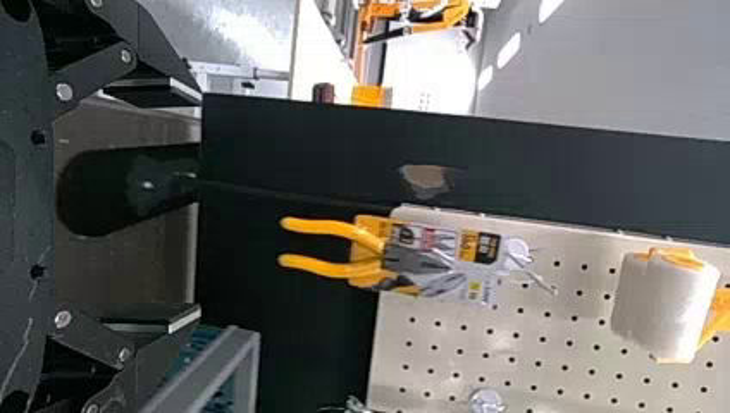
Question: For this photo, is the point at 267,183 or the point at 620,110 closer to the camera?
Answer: point at 267,183

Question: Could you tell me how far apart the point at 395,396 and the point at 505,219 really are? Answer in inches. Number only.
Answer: 9.6

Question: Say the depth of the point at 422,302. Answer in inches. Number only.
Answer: 16.5

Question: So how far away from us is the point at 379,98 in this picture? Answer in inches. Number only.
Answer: 75.3

